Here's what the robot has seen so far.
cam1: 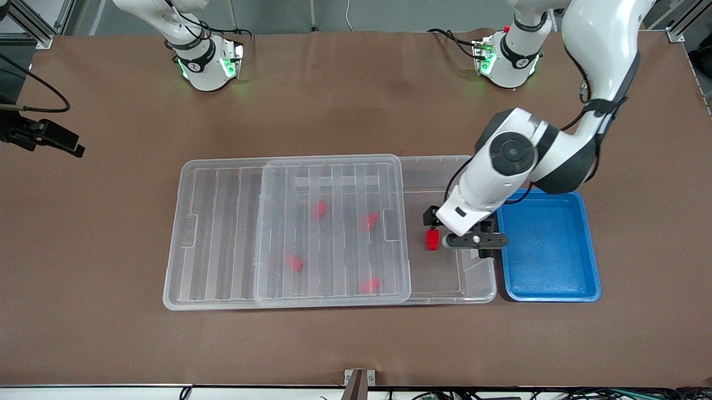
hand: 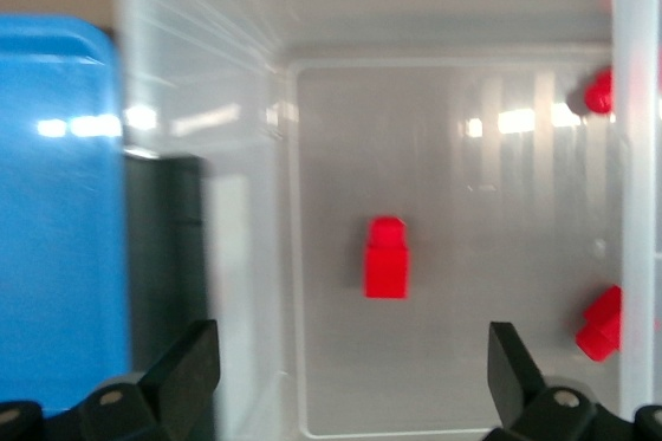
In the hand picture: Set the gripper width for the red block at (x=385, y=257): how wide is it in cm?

Roughly 3.3 cm

